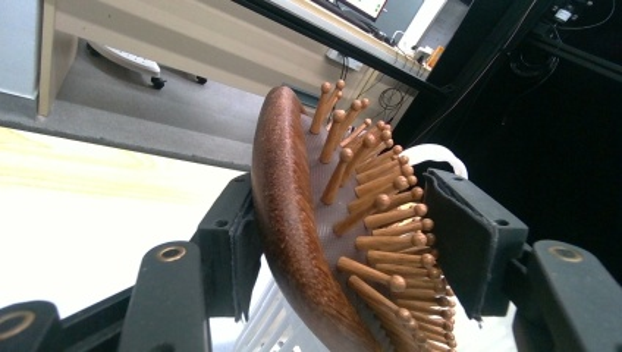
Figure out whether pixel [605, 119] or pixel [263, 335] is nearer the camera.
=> Pixel [263, 335].
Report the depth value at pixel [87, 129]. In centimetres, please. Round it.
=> ~117 centimetres.
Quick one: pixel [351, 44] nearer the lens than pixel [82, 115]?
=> Yes.
